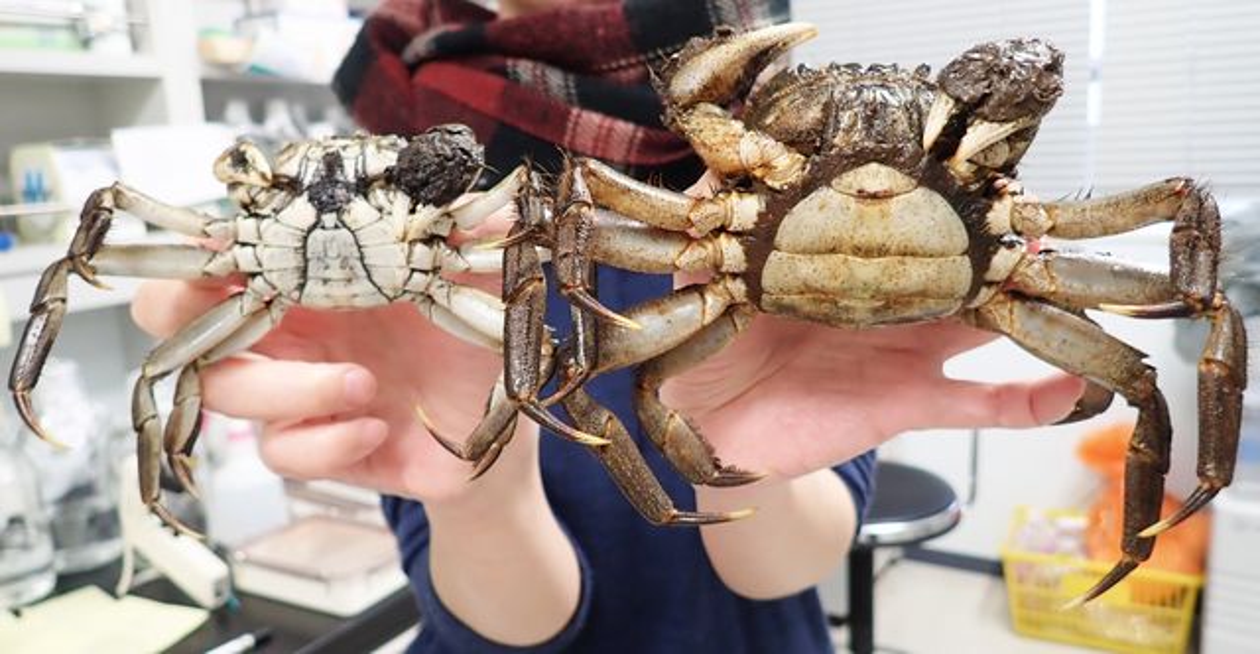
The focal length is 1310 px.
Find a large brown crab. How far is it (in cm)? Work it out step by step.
Pixel: (871, 255)
Edge pixels: (516, 231), (1213, 278)
Size in the image = √((1213 - 516)² + (278 - 231)²) = 699 px
Real size ≈ 17.5 cm
Distance = focal length · real size / size in the image = 1310 · 17.5 / 699 = 32.8 cm
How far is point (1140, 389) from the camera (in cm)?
33.1
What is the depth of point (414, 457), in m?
0.389
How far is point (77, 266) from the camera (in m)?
0.384
